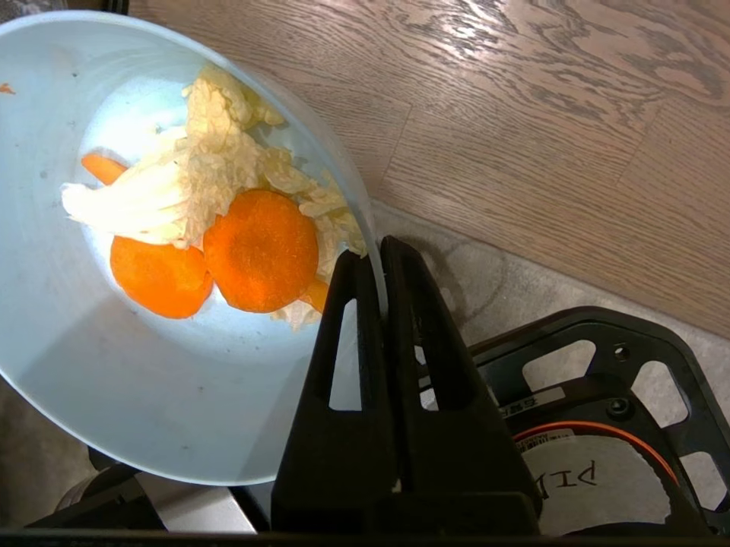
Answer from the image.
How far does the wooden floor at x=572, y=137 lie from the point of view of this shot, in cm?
70.0 centimeters

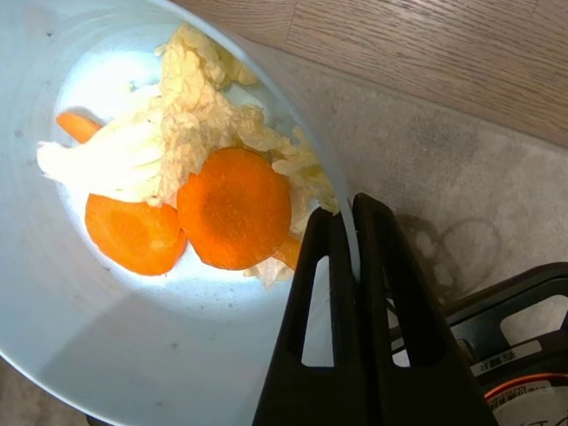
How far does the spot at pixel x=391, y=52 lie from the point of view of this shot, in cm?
70.0 centimeters

